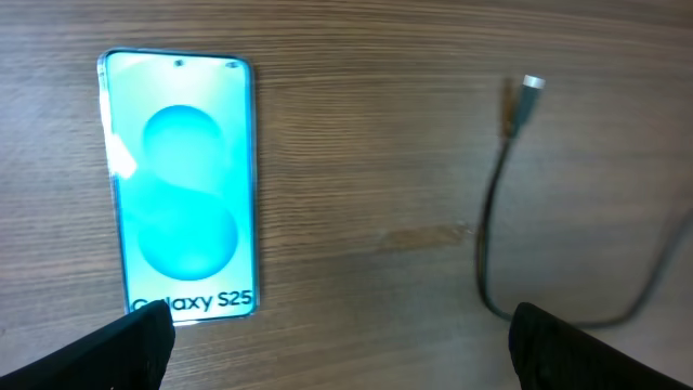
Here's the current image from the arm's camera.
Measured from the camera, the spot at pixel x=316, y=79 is 20.1 cm away.
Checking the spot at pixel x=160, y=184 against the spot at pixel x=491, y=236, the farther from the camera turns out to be the spot at pixel x=491, y=236.
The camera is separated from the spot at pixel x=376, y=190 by 22.3 cm.
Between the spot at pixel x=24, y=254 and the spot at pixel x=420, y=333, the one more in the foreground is the spot at pixel x=24, y=254.
